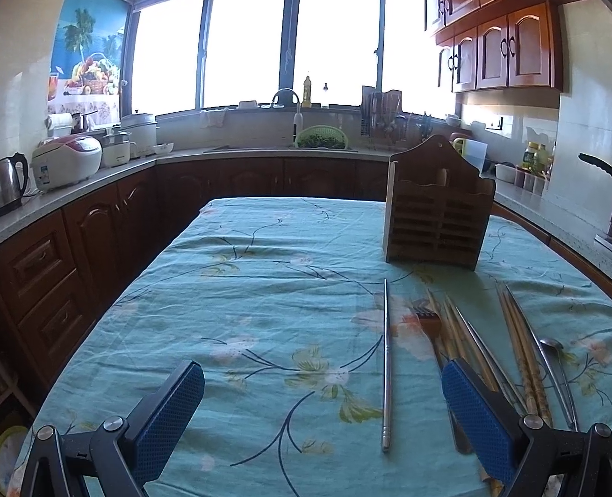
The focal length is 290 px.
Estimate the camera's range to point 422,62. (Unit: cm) 182.1 centimetres
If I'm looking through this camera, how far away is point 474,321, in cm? 28.8 centimetres
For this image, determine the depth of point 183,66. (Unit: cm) 170.2 centimetres
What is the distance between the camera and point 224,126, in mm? 1836 millimetres
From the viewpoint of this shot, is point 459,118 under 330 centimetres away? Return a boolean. true
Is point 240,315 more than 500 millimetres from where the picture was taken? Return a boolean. false
